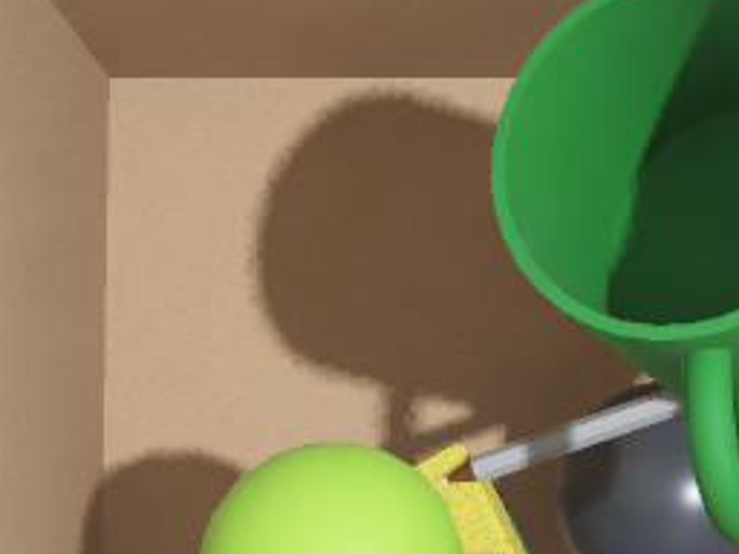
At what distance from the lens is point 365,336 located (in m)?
0.540

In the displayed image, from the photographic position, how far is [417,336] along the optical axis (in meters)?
0.539

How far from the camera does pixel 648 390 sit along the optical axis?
0.487 meters

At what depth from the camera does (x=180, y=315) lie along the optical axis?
1.780 ft

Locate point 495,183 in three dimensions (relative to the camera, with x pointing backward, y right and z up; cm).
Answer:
(-36.5, 2.7, 2.0)

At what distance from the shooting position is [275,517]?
1.210 feet

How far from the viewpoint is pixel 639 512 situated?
46.6 cm

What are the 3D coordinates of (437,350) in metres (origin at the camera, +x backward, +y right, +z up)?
(-0.538, 0.021, -0.023)

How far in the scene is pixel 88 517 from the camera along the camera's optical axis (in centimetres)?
51.3

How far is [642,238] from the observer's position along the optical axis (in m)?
0.429

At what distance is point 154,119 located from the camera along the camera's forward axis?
0.551 meters
